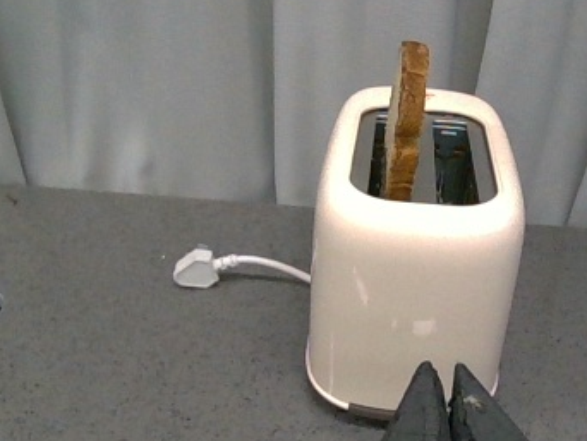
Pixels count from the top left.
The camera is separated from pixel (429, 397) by 9 cm.
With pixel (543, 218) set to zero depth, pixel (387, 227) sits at -31 cm.
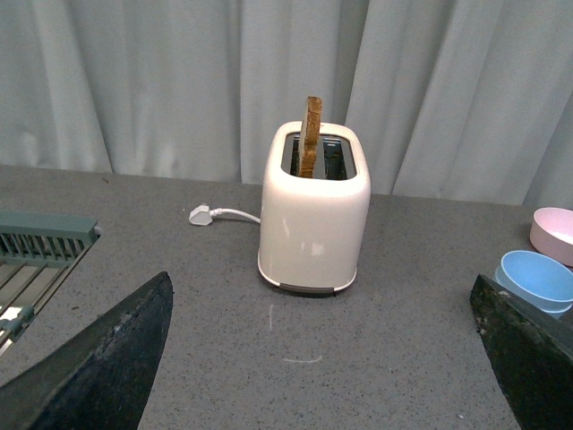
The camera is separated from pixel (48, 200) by 65 cm.
